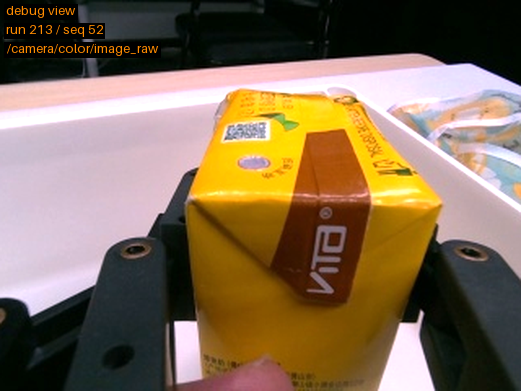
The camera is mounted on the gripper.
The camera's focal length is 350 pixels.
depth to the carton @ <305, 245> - 6.4 centimetres
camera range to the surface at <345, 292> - 7.0 centimetres
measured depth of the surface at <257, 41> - 114.6 centimetres
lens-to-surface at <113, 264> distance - 6.8 centimetres
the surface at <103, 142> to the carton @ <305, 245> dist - 10.8 centimetres
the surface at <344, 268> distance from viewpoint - 6.7 centimetres
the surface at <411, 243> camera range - 6.6 centimetres
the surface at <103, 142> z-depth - 14.0 centimetres
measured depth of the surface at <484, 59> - 112.3 centimetres
